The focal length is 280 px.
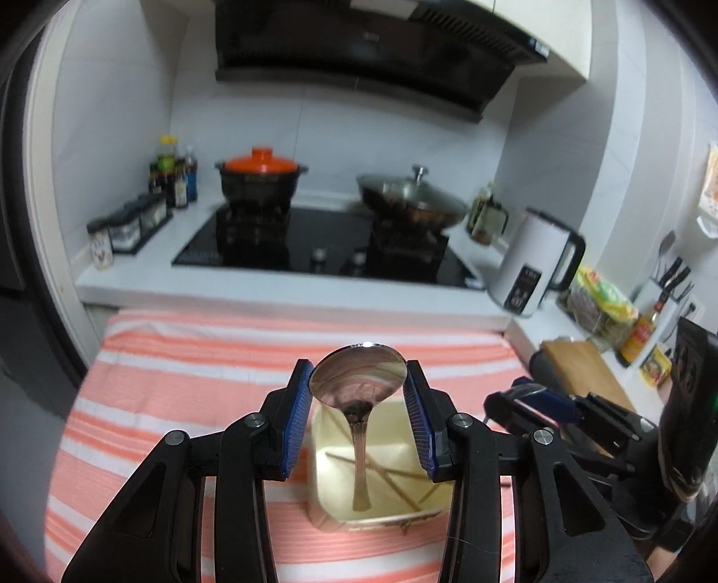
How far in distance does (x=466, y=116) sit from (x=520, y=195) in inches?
13.53

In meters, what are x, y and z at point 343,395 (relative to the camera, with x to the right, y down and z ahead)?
(-0.005, 0.041, 0.111)

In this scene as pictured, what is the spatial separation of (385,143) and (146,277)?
839mm

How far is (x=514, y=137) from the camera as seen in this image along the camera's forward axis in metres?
0.816

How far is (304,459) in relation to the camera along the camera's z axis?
310mm

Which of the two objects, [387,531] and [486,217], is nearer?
[387,531]

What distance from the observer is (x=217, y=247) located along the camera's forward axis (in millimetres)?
583

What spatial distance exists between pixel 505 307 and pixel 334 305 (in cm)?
41.3

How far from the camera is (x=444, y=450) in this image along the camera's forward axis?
0.070 metres

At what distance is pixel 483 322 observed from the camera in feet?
1.914

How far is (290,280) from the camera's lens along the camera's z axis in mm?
538

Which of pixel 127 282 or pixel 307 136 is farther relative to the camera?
pixel 307 136

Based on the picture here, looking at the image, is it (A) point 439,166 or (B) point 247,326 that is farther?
(A) point 439,166

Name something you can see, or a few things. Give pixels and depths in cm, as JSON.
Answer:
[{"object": "cream container", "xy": [403, 448], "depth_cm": 33.4}, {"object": "striped cloth", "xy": [179, 381], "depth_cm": 35.3}]

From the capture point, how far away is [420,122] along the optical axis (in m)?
0.828

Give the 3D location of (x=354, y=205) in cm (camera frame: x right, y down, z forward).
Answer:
(-0.7, -32.8, 95.9)

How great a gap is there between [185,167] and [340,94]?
1.856 ft

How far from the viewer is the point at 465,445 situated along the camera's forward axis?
0.069 m
